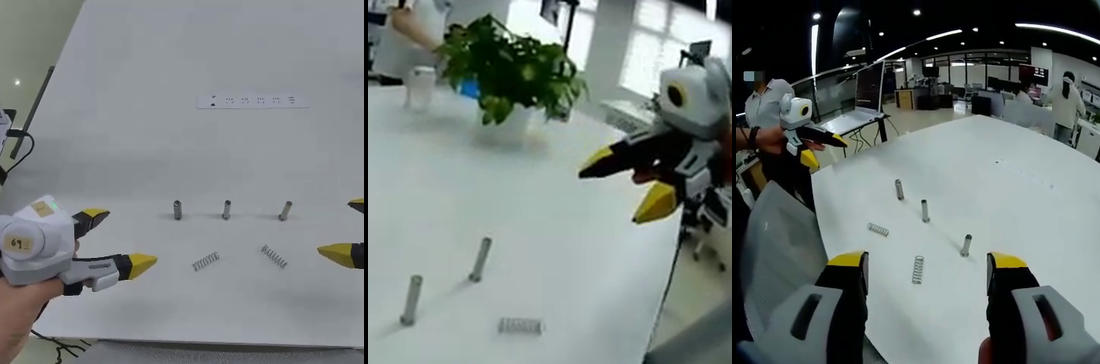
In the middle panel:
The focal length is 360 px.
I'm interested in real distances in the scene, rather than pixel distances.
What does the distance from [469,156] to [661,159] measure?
1.710 feet

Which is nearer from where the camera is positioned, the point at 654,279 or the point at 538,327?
the point at 538,327

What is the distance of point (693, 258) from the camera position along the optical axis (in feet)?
9.429

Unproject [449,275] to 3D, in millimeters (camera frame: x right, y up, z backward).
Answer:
(-118, -112, -406)

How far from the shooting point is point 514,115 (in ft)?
3.058

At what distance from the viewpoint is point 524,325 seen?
0.373 m

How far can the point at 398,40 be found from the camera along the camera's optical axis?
1580mm

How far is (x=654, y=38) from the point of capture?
17.614 feet

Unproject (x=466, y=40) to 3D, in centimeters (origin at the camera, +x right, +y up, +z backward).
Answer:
(-18.2, 36.1, -85.3)

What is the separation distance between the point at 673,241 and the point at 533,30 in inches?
219.73

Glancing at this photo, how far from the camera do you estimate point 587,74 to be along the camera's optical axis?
581.6 cm

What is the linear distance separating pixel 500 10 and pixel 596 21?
163.7cm

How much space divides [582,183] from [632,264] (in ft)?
1.077

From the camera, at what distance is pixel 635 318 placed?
47.2 centimetres

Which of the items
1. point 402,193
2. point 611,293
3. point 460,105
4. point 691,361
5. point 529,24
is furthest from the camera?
point 529,24

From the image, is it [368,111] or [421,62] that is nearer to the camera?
[368,111]

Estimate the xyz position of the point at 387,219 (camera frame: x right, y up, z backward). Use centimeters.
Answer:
(-22.7, -5.1, -46.7)

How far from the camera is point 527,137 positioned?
115.2 centimetres

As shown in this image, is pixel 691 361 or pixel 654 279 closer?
pixel 691 361

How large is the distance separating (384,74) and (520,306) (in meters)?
1.606

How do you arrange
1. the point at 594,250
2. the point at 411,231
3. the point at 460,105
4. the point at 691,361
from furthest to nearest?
the point at 460,105 → the point at 594,250 → the point at 411,231 → the point at 691,361

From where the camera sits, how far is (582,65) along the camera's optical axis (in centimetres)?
584.4

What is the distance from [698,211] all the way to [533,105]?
254.2cm
